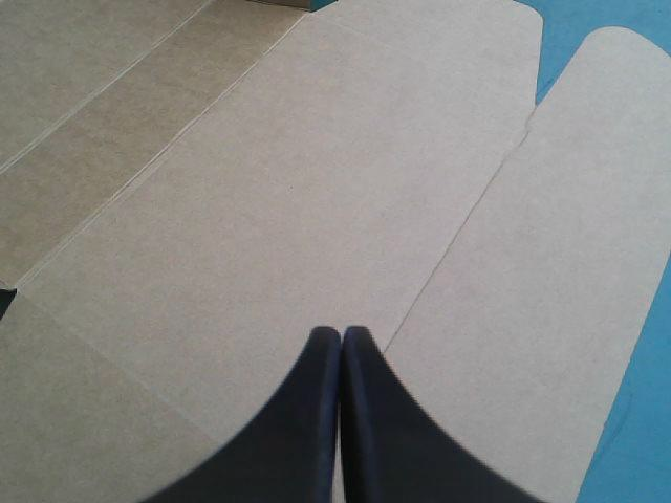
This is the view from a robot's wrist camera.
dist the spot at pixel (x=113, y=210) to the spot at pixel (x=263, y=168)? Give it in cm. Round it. 9 cm.
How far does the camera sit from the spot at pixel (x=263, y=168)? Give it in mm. 327 mm.
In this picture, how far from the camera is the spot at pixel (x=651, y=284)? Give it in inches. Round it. 11 in.
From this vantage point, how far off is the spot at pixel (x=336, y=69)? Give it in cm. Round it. 37 cm.
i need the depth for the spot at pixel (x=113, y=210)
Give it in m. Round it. 0.32 m.
